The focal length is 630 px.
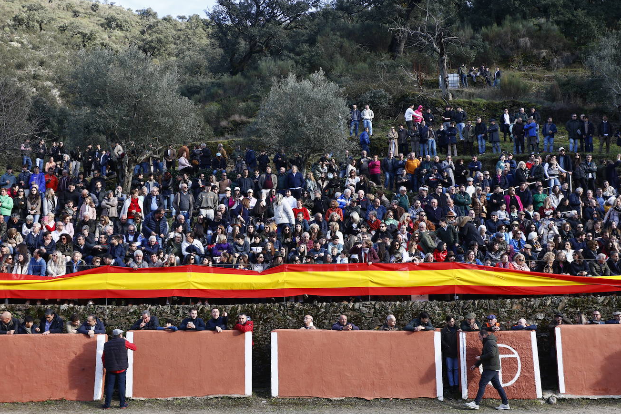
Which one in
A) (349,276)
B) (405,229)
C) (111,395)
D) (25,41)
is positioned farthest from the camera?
(25,41)

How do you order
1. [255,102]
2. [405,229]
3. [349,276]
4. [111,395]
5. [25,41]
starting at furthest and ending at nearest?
1. [25,41]
2. [255,102]
3. [405,229]
4. [349,276]
5. [111,395]

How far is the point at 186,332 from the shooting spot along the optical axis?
41.1 feet

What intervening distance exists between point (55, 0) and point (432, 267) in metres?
71.8

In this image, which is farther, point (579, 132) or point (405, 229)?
point (579, 132)

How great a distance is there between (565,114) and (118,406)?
1162 inches

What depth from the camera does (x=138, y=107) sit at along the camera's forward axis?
26.7 m

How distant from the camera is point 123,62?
27568 mm

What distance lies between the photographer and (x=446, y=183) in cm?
2132

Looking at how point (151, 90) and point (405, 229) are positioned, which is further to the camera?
point (151, 90)

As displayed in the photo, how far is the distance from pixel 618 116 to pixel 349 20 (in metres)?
21.3

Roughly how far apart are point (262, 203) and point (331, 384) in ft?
26.9

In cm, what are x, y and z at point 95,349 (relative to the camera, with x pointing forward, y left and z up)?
(1223, 418, -276)

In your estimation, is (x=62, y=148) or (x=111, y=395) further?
(x=62, y=148)

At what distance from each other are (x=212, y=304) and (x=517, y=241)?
8.37m

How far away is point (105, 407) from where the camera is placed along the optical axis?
1170 cm

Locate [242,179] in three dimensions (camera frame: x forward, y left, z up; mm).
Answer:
(21020, 2272, 906)

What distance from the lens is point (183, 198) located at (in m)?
19.9

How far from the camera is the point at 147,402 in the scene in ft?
39.7

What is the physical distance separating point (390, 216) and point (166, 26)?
191 ft

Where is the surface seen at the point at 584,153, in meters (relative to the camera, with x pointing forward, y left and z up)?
(25.68, -11.17, 2.19)

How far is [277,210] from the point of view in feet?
61.9

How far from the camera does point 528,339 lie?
12.3 m
